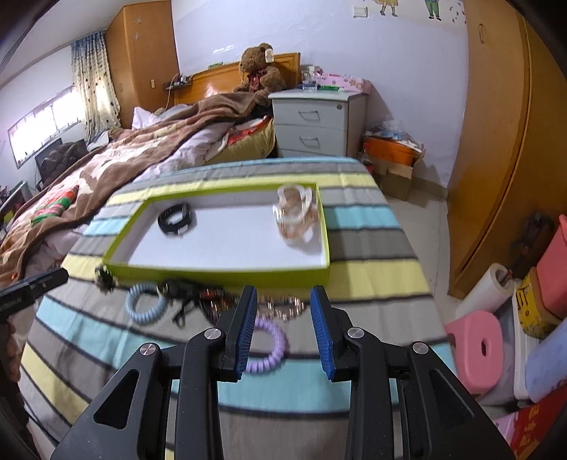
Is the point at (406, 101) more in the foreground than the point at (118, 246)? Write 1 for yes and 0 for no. 0
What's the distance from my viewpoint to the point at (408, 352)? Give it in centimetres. approx. 6.4 cm
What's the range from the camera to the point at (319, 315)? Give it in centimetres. approx. 9.2 cm
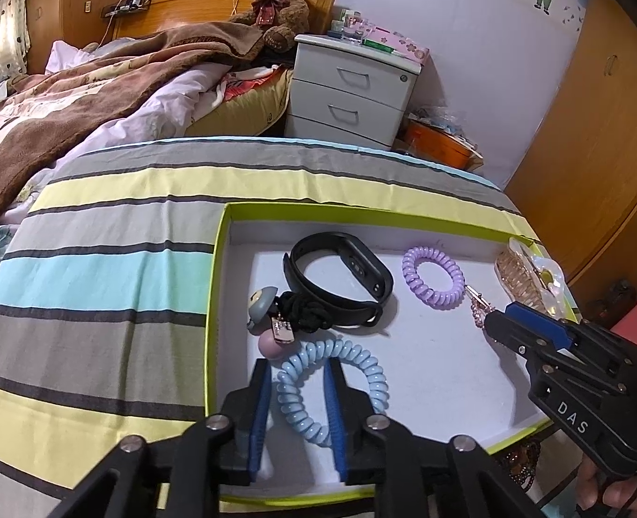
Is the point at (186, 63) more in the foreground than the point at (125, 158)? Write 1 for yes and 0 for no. 0
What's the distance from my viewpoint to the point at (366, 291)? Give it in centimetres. approx. 17.7 cm
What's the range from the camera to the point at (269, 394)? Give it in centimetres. approx. 9.8 cm
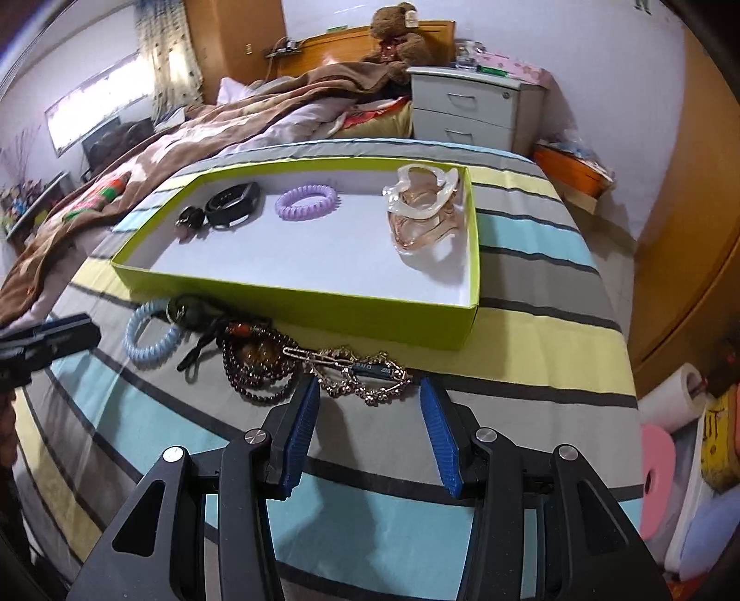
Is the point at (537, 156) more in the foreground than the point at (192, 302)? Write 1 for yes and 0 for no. 0
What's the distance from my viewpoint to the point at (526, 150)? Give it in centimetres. approx. 85.0 cm
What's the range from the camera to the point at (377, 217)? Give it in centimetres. approx. 21.1 cm
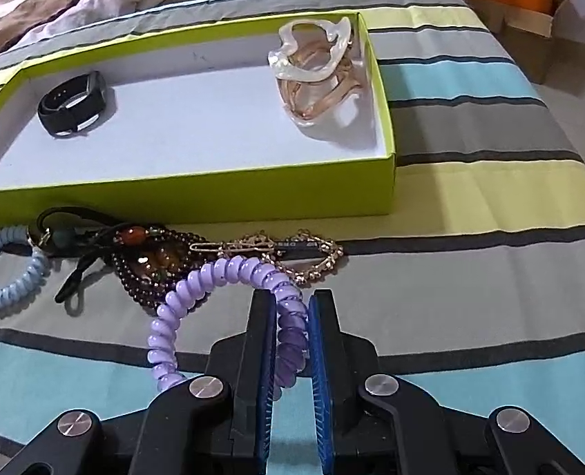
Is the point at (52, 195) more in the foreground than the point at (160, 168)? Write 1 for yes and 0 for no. 1
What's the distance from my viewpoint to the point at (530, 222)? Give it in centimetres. approx. 17.3 cm
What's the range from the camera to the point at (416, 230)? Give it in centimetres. approx. 18.0 cm
